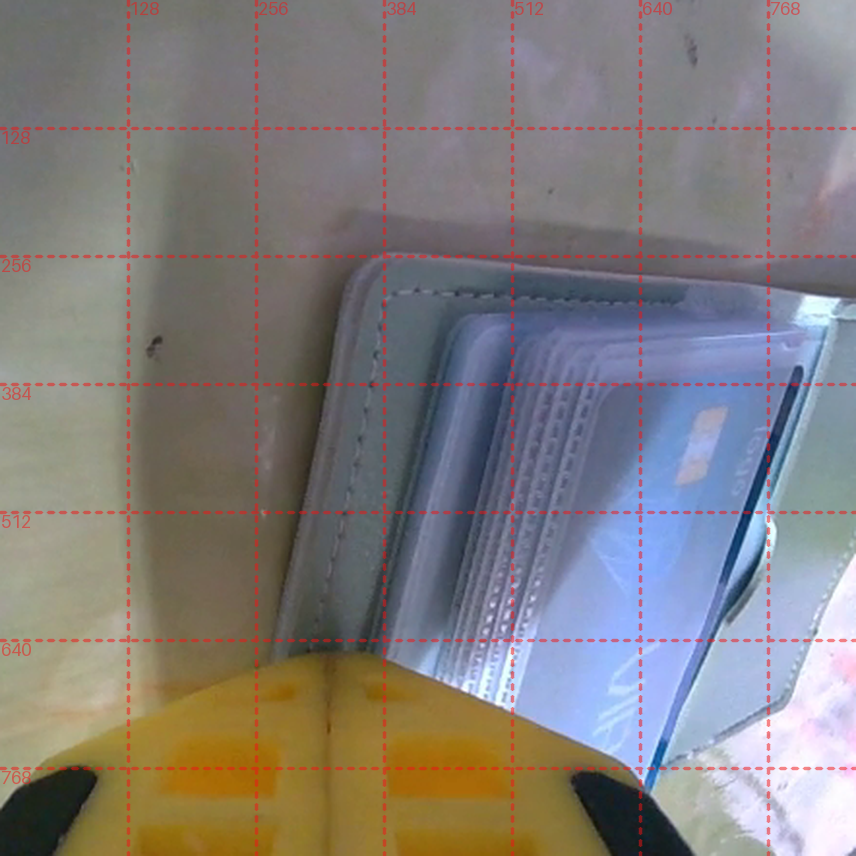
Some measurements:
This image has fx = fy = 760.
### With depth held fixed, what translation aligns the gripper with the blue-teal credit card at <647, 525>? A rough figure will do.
To point right at the blue-teal credit card at <647, 525>, I need to shift 0.04 m to the right and 0.01 m up.

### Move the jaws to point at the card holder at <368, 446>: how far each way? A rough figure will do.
Lining the jaws up with the card holder at <368, 446> requires a translation of 0.00 m to the right and 0.03 m up.

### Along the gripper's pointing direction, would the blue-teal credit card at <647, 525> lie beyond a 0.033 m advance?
no

